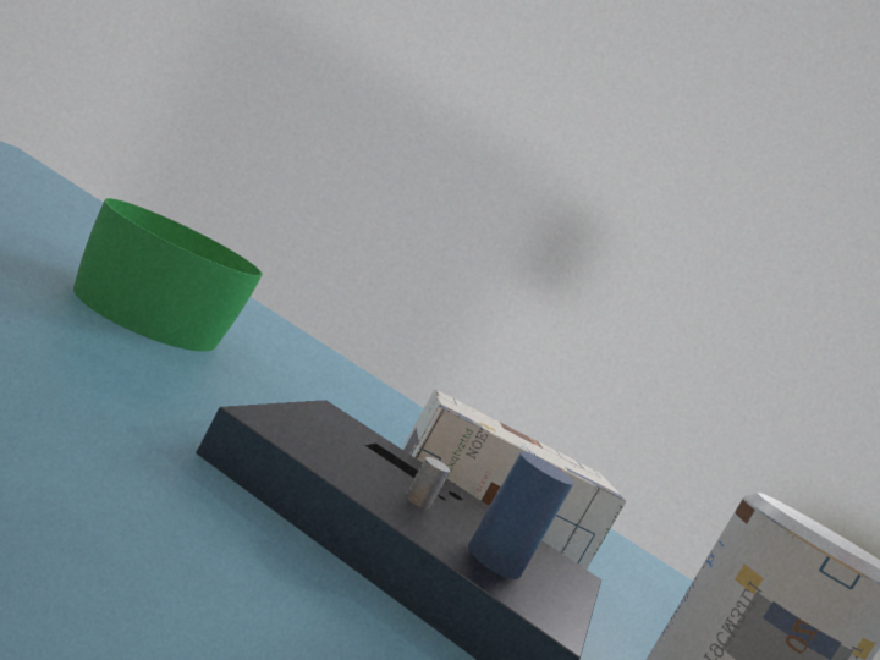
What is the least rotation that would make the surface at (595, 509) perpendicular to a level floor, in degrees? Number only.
0
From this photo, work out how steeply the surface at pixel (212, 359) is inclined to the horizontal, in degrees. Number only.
0
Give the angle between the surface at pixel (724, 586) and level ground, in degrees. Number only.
90
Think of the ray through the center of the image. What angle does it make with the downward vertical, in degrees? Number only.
85
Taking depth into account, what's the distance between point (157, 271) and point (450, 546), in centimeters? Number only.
28.0
